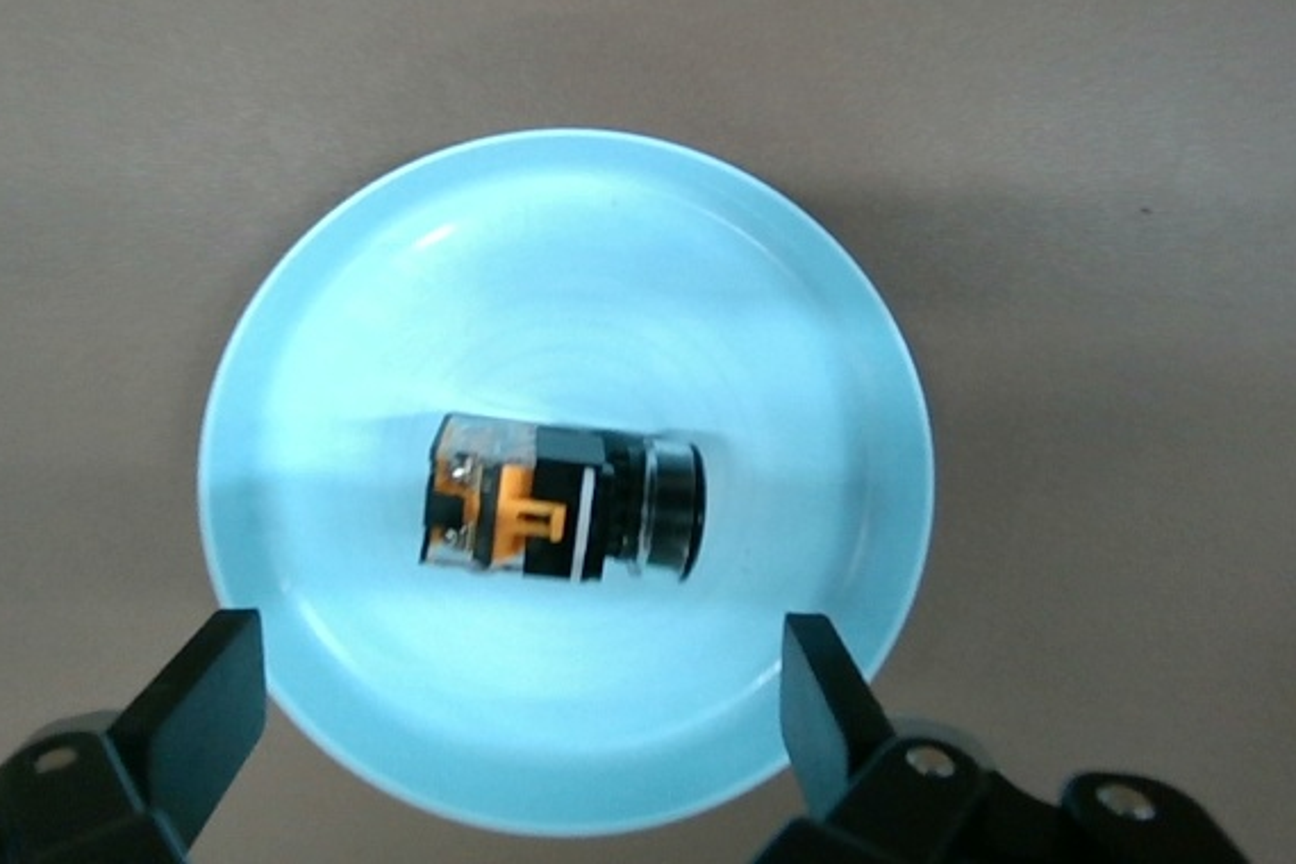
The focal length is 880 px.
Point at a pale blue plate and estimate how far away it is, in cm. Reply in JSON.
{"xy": [567, 273], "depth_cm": 22.7}
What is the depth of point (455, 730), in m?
0.24
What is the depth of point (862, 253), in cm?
23.5
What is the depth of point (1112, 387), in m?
0.24
